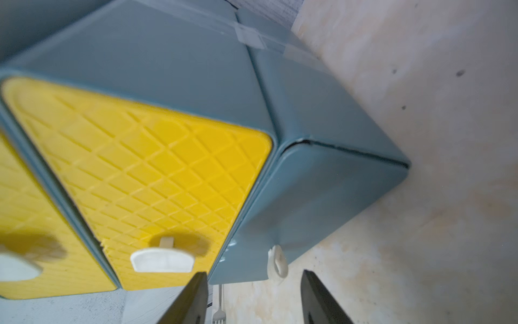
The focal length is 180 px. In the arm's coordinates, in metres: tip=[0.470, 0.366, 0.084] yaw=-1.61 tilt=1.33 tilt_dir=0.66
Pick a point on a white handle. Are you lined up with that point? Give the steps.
White handle: pixel (277, 262)
Where the gripper would land if it went straight down: (353, 271)
Error right in the picture: about -0.021 m
Error up in the picture: about 0.004 m
Picture right, in the arm's axes = (cos(yaw), sin(yaw)) = (cos(-1.61), sin(-1.61)) = (-0.039, -0.999)
Picture up, in the arm's axes = (-sin(yaw), cos(yaw)) = (0.999, -0.039)
Move = error right * picture right + error up * picture up = -0.021 * (-0.039, -0.999) + 0.004 * (0.999, -0.039) = (0.005, 0.021) m
Target = tip + move = (0.470, 0.366) + (0.005, 0.021) = (0.475, 0.387) m
Length of the move = sqrt(0.005^2 + 0.021^2) = 0.022 m
Lined up (within 0.02 m)? 0.022 >= 0.02, so no
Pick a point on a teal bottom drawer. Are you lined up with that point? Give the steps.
Teal bottom drawer: pixel (322, 202)
Where the gripper would land if it went straight down: (353, 271)
Error right in the picture: about 0.021 m (as if seen from straight overhead; perspective puts the point's pixel left of the landing spot)
Error up in the picture: about 0.034 m
Picture right, in the arm's axes = (cos(yaw), sin(yaw)) = (cos(-1.61), sin(-1.61)) = (-0.039, -0.999)
Picture up, in the arm's axes = (-sin(yaw), cos(yaw)) = (0.999, -0.039)
Move = error right * picture right + error up * picture up = 0.021 * (-0.039, -0.999) + 0.034 * (0.999, -0.039) = (0.033, -0.022) m
Target = tip + move = (0.470, 0.366) + (0.033, -0.022) = (0.503, 0.344) m
Length of the move = sqrt(0.033^2 + (-0.022)^2) = 0.040 m
Lined up (within 0.02 m)? 0.040 >= 0.02, so no
